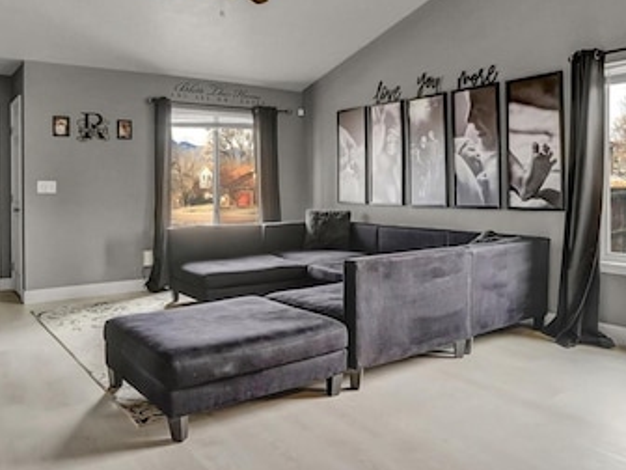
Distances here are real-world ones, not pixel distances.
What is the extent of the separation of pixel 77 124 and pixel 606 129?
4949 mm

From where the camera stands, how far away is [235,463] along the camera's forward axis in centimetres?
247

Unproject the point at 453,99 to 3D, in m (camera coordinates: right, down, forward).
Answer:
(1.28, -1.22, 5.07)

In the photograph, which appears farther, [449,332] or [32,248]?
[32,248]

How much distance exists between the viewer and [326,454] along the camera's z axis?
98.7 inches

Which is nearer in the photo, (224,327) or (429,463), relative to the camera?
(429,463)

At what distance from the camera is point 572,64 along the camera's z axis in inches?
156

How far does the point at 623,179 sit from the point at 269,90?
443cm

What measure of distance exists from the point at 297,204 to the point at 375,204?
1.50 m

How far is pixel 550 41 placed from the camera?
420 cm

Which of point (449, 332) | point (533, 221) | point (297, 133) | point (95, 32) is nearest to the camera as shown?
point (449, 332)

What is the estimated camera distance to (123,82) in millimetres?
6274

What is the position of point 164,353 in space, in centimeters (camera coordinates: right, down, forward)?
(-65, 52, 272)

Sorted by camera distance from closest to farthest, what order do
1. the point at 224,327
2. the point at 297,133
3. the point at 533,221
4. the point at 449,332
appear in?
the point at 224,327 → the point at 449,332 → the point at 533,221 → the point at 297,133

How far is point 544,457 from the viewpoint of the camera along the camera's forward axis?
2371 millimetres

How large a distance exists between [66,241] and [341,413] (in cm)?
415

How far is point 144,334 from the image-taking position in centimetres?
297

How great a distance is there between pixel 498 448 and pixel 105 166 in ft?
16.6

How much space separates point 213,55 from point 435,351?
12.6 feet

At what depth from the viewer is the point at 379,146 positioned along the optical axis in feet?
19.7

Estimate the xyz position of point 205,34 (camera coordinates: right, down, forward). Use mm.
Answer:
(-1006, -1920, 5559)

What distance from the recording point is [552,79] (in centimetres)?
418

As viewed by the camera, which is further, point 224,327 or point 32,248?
point 32,248
